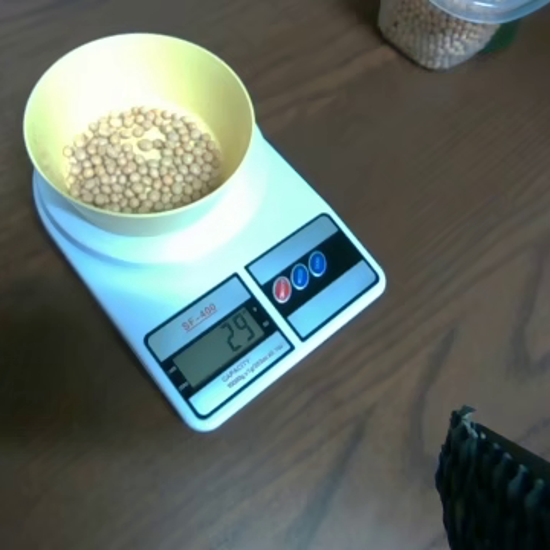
1. Work out how far left or right the white scale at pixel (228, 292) is from the claw. Measure in meters.
Right 0.009 meters
2. Could you tell me the side and height adjustment to line the gripper up with the pale-yellow bowl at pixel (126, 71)?
[A] left 0.051 meters; up 0.052 meters
[B] right 0.051 meters; down 0.052 meters
[C] right 0.051 meters; up 0.052 meters
[D] left 0.051 meters; down 0.052 meters
[A]
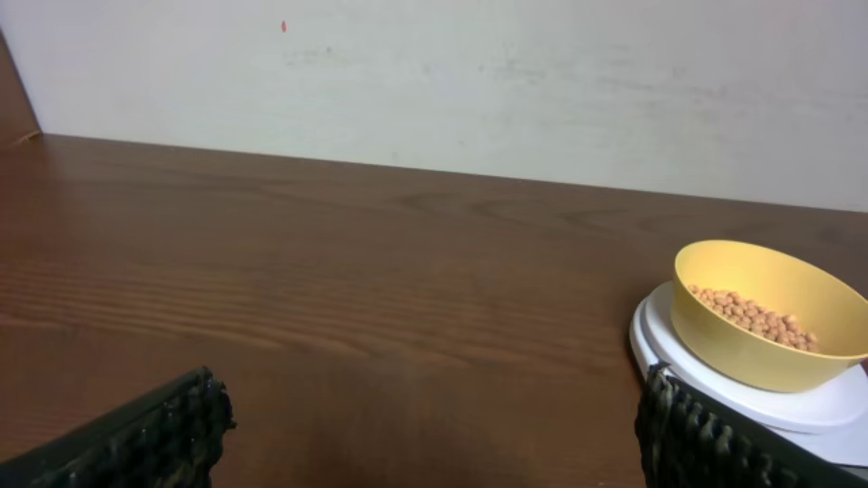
3. Work out how far left or right the pale-yellow bowl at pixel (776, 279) is from the claw.
[A] right 0.252 meters
[B] left 0.252 meters
[A]
4. Could you tell me the side and height adjustment to line the gripper up with the white scale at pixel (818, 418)?
[A] left 0.230 meters; down 0.137 meters
[B] right 0.230 meters; up 0.137 meters
[C] right 0.230 meters; down 0.137 meters
[D] left 0.230 meters; up 0.137 meters
[C]
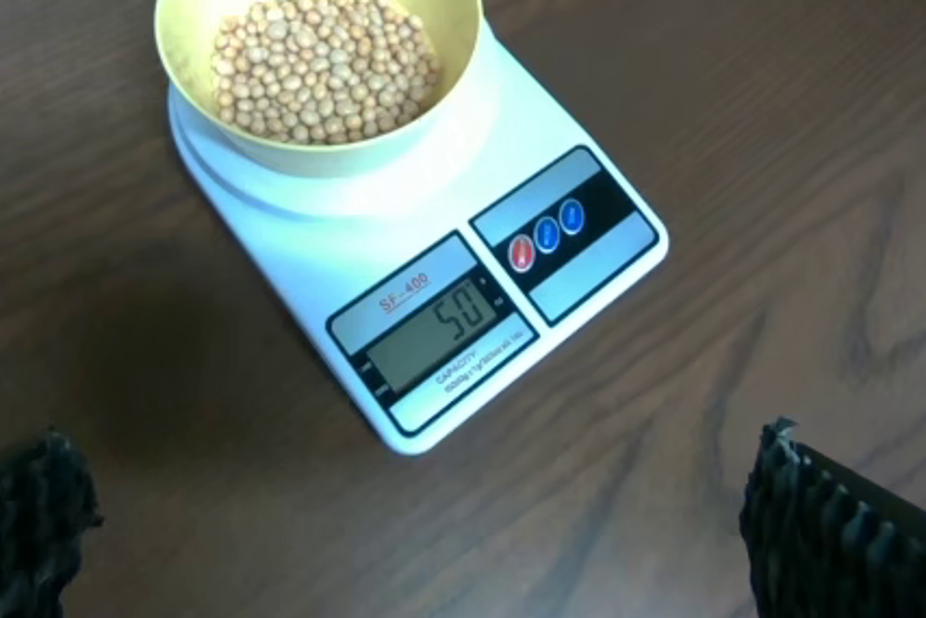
5. Work out how far left or right the display is from the claw. Measure in meters.
Right 0.012 meters
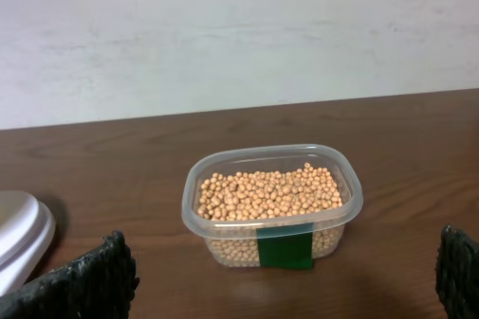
6. Work out how far left or right the white scale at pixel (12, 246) is from the claw.
[A] left 0.247 meters
[B] right 0.247 meters
[A]
